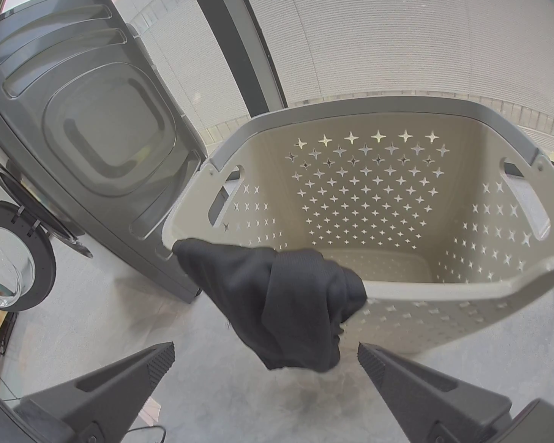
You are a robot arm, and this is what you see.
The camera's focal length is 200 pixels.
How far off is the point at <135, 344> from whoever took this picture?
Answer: The depth is 46.3 centimetres.
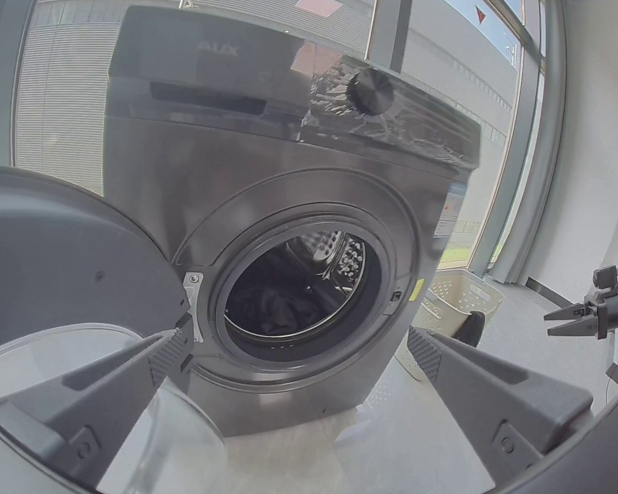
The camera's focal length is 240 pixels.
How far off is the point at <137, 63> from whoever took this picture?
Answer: The depth is 15.0 centimetres.
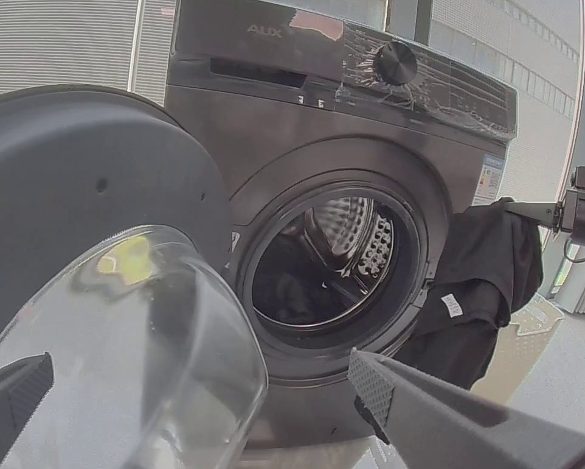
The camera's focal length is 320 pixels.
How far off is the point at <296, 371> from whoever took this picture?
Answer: The depth is 58.0 centimetres.
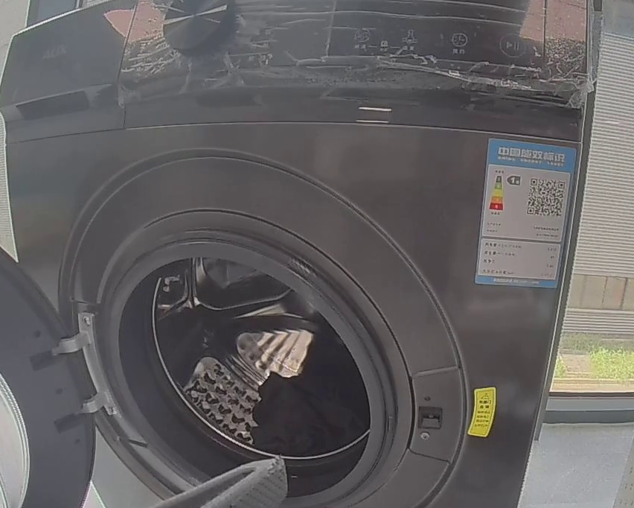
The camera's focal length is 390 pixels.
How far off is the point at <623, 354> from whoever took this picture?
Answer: The depth is 80.4 centimetres.
